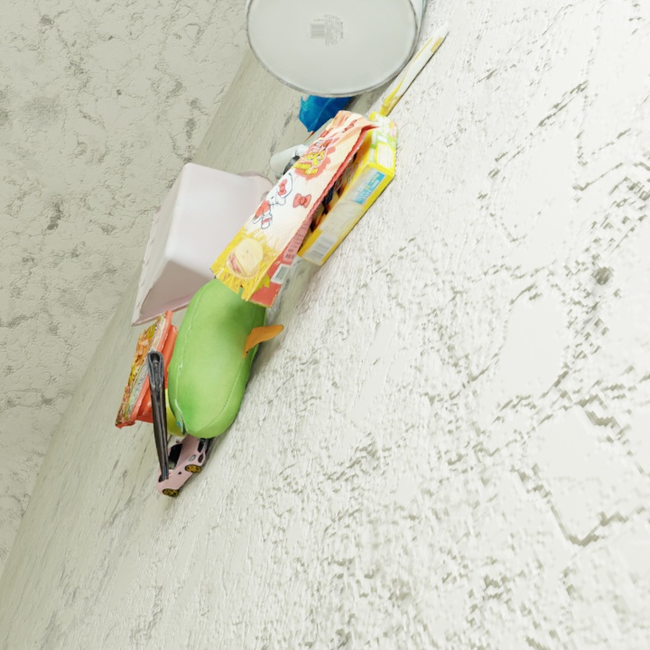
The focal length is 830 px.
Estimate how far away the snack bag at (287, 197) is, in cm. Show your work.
Opposite edges: (349, 111), (240, 298)
Real size across the view ~ 21.4 cm
Size in pixels = sqrt((349 - 240)**2 + (298 - 111)**2) = 216 px
Distance from the camera = focal length * real size / size in pixels = 830 * 21.4 / 216 = 82.2 cm
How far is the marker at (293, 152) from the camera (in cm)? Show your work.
Opposite edges: (318, 132), (274, 177)
Real size across the view ~ 9.0 cm
Size in pixels = sqrt((318 - 274)**2 + (177 - 132)**2) = 63 px
Distance from the camera = focal length * real size / size in pixels = 830 * 9.0 / 63 = 118.6 cm
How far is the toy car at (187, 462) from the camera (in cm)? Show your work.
Opposite edges: (193, 436), (171, 496)
Real size across the view ~ 7.6 cm
Size in pixels = sqrt((193 - 171)**2 + (496 - 436)**2) = 64 px
Distance from the camera = focal length * real size / size in pixels = 830 * 7.6 / 64 = 98.6 cm
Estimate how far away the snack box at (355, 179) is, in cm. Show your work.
Opposite edges: (394, 122), (315, 265)
Real size across the view ~ 16.3 cm
Size in pixels = sqrt((394 - 315)**2 + (265 - 122)**2) = 163 px
Distance from the camera = focal length * real size / size in pixels = 830 * 16.3 / 163 = 83.0 cm
